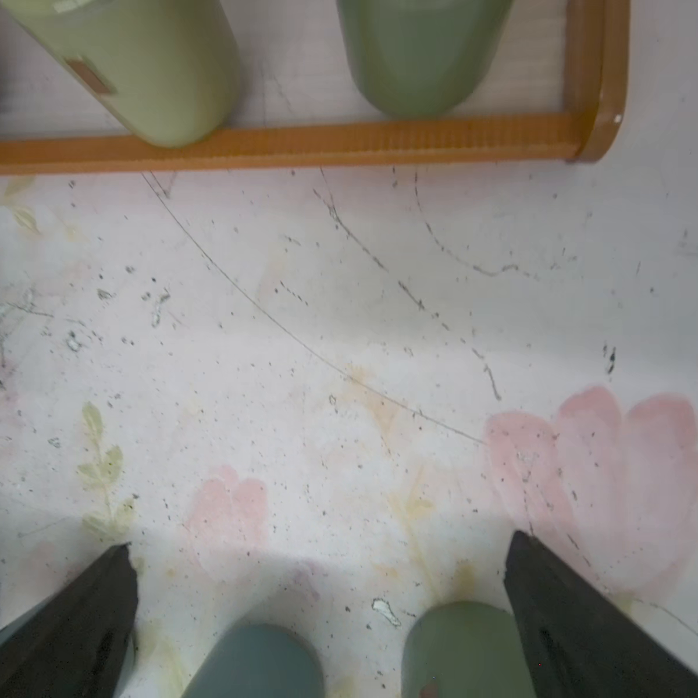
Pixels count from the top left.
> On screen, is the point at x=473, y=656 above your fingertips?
no
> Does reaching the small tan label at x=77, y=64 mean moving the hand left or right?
left
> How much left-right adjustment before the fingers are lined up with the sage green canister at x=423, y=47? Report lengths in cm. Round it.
4 to the right
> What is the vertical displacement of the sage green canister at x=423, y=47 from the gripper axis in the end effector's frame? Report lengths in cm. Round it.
12 up
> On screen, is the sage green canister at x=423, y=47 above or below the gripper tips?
above
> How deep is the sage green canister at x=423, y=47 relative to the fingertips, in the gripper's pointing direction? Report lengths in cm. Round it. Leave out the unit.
12
